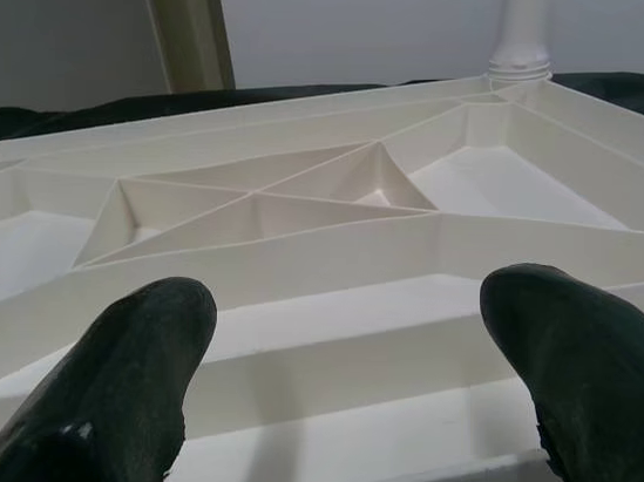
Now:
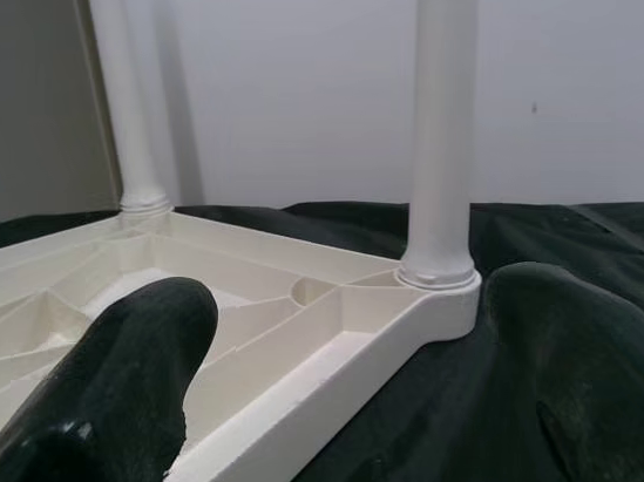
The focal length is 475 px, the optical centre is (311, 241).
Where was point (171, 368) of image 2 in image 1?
on the gripper
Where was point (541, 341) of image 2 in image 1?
on the gripper
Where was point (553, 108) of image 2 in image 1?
out of view
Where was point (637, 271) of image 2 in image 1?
out of view
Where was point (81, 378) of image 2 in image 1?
on the gripper
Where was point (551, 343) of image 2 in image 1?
on the gripper
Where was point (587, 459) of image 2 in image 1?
on the gripper
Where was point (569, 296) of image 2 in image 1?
on the gripper
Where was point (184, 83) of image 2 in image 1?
out of view
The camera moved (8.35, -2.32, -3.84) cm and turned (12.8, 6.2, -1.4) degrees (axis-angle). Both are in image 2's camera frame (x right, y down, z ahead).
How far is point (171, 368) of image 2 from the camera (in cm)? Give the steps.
In image 1: it moves with the camera, so can't triangulate
Depth by eye ≈ 7.5 cm
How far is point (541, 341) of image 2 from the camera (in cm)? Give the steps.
In image 1: it moves with the camera, so can't triangulate
Depth by eye ≈ 8.1 cm
